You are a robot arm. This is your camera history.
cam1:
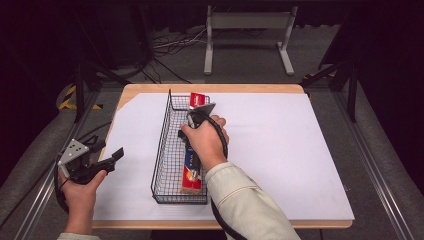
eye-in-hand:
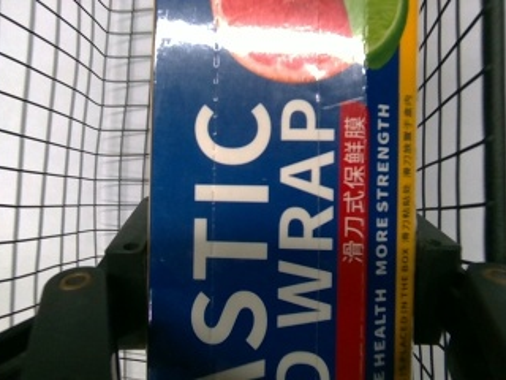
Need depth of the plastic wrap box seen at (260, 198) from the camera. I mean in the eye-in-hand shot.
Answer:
58 mm
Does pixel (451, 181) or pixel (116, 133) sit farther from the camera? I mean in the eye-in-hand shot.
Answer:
Pixel (116, 133)
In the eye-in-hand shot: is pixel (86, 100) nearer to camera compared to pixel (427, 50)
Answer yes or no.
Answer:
No
